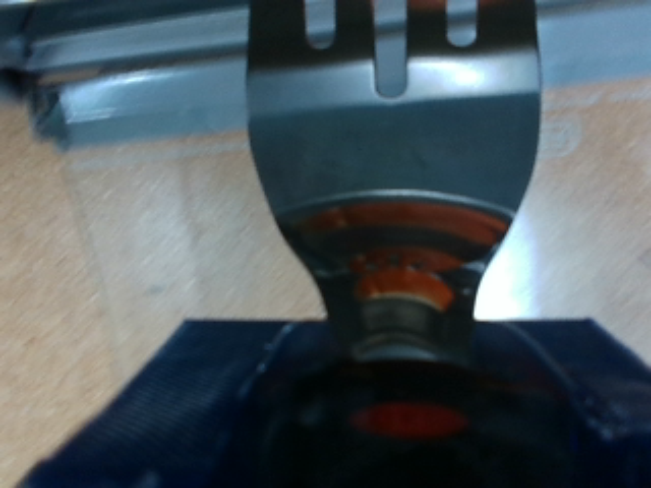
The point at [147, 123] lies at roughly 205 mm from the camera.
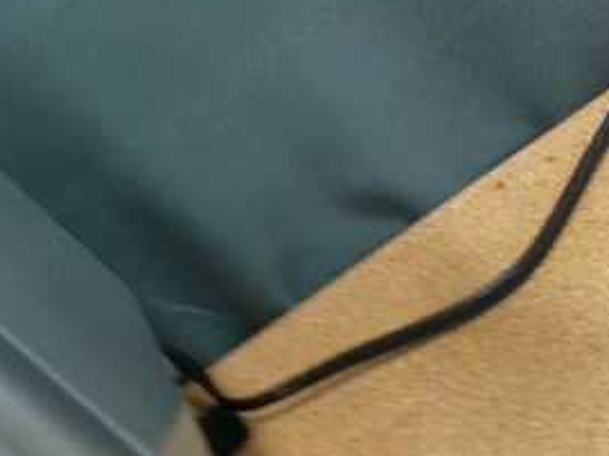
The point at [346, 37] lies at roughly 362 mm from the camera.
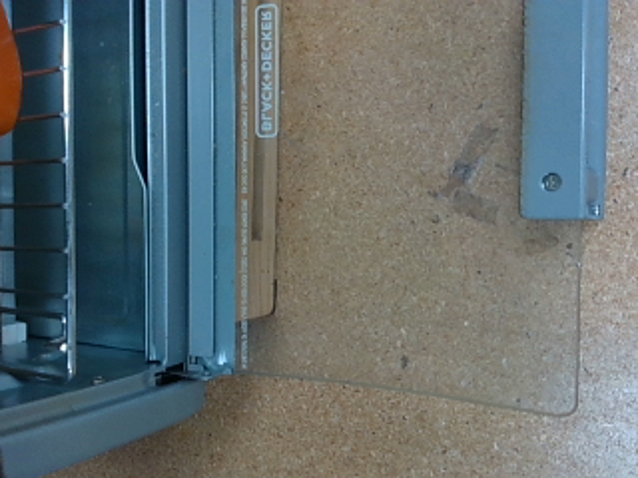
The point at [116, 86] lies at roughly 313 mm from the camera.
